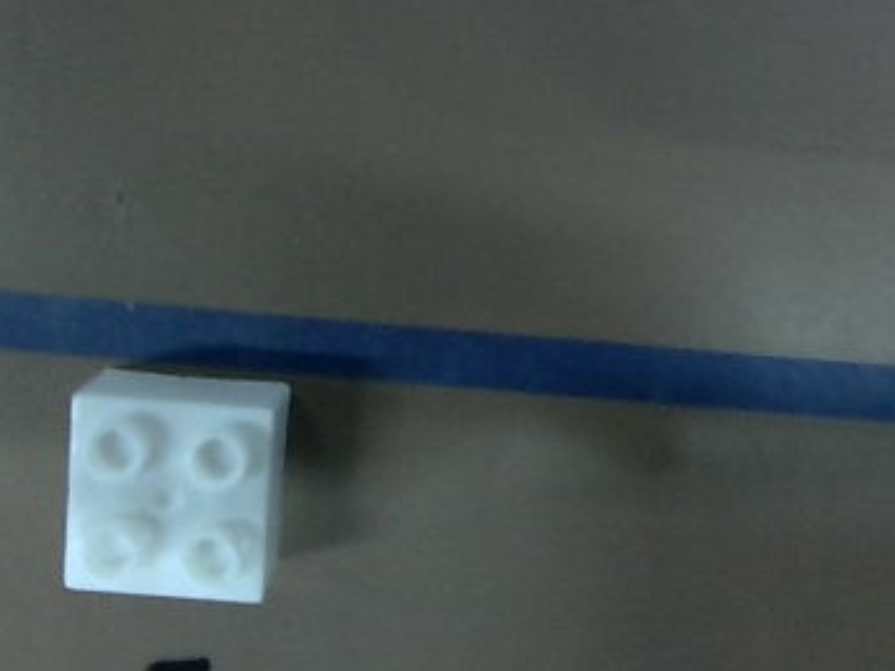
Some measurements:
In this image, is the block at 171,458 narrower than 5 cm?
Yep
